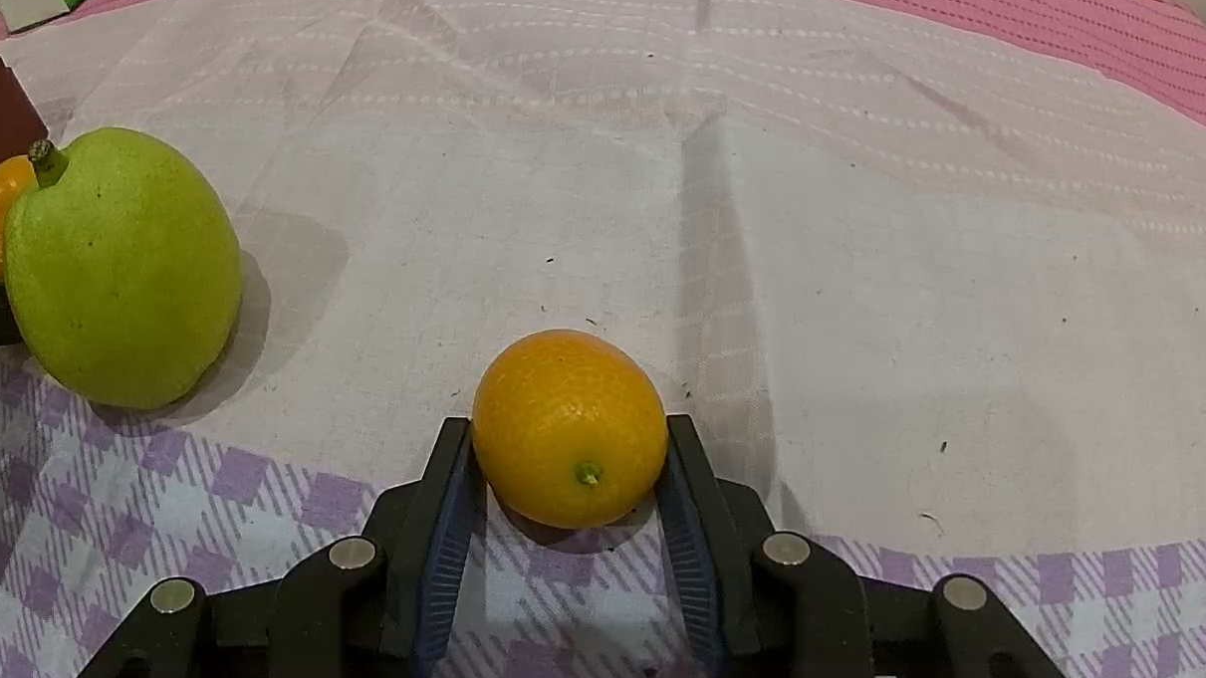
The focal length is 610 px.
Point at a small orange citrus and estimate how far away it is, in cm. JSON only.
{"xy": [570, 426], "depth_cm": 9.7}
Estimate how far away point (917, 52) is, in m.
0.210
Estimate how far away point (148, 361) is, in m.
0.111
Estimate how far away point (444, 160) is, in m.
0.178
